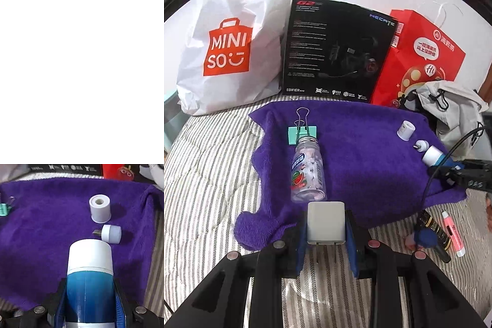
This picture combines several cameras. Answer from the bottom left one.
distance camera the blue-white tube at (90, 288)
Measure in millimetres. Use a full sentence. The range from the camera to the blue-white tube at (90, 288) is 90 millimetres.
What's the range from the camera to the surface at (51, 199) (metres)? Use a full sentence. In camera coordinates, the surface at (51, 199) has a depth of 0.256 metres.
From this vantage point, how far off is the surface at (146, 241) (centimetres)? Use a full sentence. The camera is separated from the surface at (146, 241) by 14.5 centimetres.
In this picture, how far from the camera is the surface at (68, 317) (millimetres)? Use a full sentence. The camera is separated from the surface at (68, 317) by 89 millimetres.
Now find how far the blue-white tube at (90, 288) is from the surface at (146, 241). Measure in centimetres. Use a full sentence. The straight-line distance between the surface at (146, 241) and the blue-white tube at (90, 288) is 9.0 centimetres.
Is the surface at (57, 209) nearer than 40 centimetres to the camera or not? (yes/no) Yes
